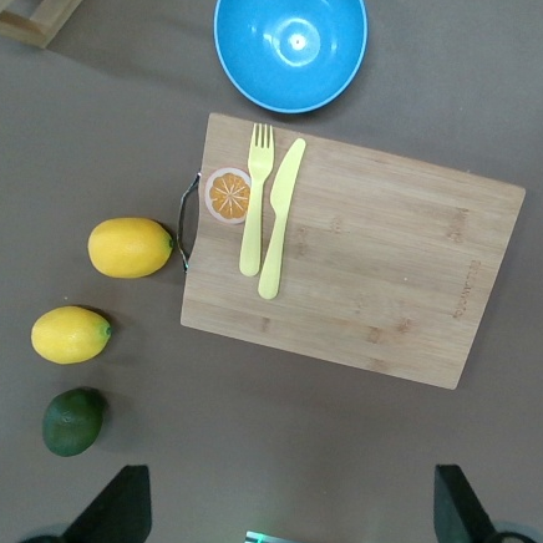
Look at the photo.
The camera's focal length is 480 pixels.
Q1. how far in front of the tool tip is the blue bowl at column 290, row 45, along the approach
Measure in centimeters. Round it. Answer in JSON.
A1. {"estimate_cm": 32}

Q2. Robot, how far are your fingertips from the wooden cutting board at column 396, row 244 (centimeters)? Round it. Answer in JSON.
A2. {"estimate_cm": 37}

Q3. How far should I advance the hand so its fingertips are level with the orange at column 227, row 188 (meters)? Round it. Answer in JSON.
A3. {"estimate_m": 0.35}

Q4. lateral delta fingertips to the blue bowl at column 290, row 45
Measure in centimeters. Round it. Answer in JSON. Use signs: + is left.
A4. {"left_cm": 2}

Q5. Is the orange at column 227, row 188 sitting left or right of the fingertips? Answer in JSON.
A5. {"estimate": "left"}

